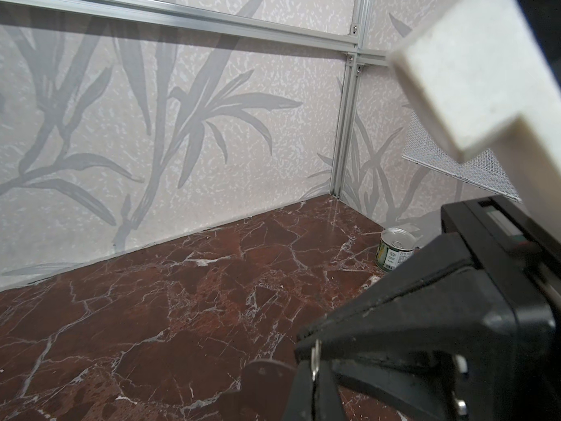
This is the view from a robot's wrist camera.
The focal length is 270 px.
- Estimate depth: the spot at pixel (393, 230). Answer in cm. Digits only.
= 56.6
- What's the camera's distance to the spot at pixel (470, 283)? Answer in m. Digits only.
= 0.079
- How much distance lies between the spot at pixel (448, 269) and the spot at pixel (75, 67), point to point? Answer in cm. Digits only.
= 57.6
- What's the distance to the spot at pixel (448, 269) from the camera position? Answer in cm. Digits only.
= 9.1
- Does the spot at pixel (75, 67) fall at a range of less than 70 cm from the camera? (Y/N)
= Y.
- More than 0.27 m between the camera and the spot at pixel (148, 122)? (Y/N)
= Y.
